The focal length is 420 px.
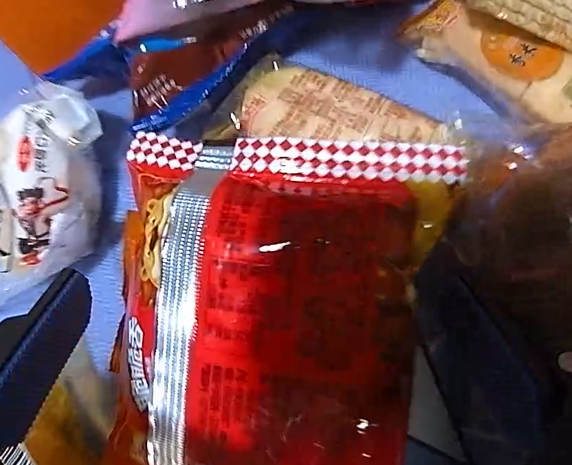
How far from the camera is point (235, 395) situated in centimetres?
10.0

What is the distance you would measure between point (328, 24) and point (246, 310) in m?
0.147

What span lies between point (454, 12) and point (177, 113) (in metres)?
0.114

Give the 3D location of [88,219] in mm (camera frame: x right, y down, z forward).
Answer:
(-76, -3, 151)

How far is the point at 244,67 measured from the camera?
15.8 centimetres

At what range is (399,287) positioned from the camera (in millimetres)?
95

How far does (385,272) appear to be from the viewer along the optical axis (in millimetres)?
95

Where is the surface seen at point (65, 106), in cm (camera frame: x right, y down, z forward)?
(-9.0, -4.9, 15.1)

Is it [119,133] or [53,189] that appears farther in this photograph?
[119,133]

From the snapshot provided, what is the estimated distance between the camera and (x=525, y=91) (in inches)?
4.86

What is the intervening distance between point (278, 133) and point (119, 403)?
0.104m

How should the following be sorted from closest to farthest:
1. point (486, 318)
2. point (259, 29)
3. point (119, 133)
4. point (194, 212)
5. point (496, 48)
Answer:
point (486, 318)
point (194, 212)
point (496, 48)
point (259, 29)
point (119, 133)

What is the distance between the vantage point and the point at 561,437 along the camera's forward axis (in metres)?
0.053

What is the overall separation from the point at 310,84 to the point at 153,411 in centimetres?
12.0

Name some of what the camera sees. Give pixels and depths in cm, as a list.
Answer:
- white round bun (35, 210): 13.6 cm
- red noodle packet (277, 335): 9.7 cm

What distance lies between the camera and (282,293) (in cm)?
9.7

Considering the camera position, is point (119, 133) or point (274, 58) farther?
point (119, 133)

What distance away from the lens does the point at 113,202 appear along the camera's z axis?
0.178m
